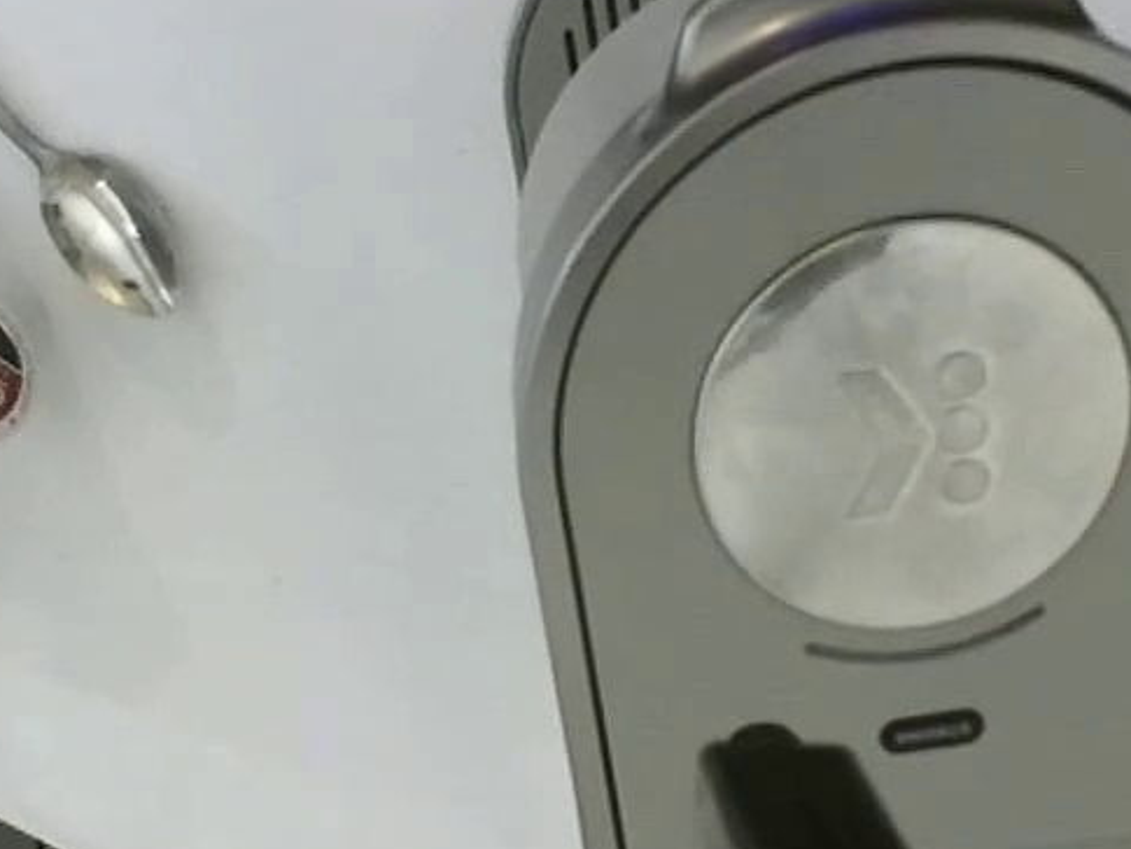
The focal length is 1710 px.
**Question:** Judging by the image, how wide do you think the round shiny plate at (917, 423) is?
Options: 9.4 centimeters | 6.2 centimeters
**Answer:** 6.2 centimeters

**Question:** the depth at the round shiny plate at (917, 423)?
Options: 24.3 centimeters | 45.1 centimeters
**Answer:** 24.3 centimeters

